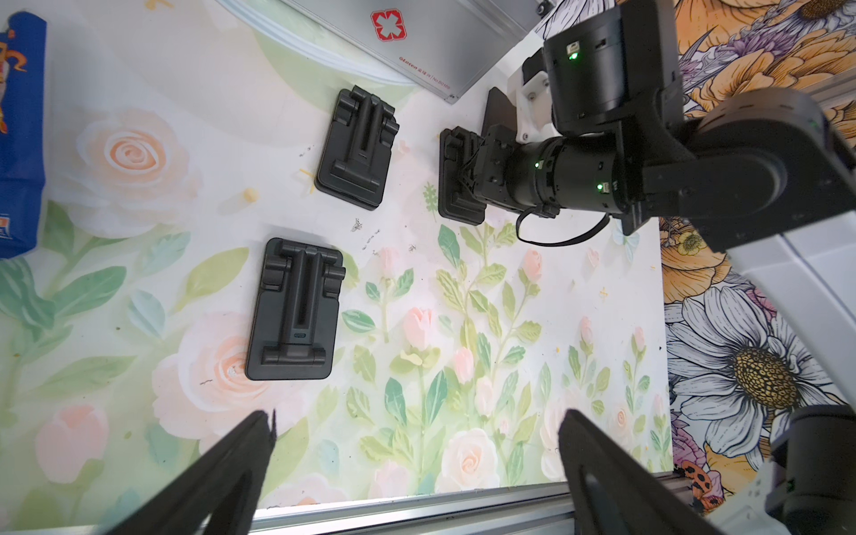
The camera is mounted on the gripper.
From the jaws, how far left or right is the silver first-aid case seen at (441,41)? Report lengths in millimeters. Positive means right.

26

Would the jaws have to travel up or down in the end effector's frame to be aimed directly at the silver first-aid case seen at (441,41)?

up

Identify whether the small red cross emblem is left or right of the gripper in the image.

left

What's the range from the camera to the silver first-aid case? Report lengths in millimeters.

334

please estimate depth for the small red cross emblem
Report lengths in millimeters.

317

